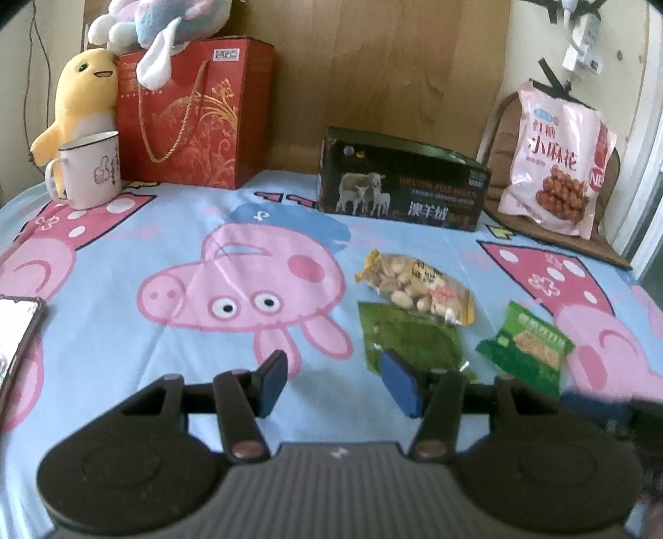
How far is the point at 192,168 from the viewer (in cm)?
34.9

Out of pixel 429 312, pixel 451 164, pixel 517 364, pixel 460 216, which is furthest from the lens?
pixel 460 216

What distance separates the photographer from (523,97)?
363mm

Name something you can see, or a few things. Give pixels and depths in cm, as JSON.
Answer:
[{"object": "yellow nut pack", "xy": [417, 287], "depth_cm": 21.9}, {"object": "cartoon-print tablecloth", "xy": [124, 315], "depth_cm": 17.5}, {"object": "bright green cracker pack", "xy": [525, 347], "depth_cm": 18.0}, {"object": "dark green pack", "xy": [408, 342], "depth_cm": 19.4}, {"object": "dark open box", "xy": [400, 184], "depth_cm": 32.1}, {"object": "red gift bag", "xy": [193, 112], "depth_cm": 30.4}]

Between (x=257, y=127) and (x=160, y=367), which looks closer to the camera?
(x=160, y=367)

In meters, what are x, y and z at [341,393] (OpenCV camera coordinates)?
(0.001, 0.060, 0.163)

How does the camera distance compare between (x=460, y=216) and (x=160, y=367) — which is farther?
(x=460, y=216)

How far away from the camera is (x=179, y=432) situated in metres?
0.06

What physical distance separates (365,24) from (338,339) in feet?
1.43

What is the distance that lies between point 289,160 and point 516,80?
42.2cm

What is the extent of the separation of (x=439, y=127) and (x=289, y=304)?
1.325ft

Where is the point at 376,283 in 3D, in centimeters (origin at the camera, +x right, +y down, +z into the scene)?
(2.7, -0.1, 22.0)

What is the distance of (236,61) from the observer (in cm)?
26.8

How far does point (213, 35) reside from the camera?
1.042ft

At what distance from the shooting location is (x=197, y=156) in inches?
13.37

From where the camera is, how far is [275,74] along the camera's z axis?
377 mm

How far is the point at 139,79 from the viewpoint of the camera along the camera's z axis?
0.796 ft
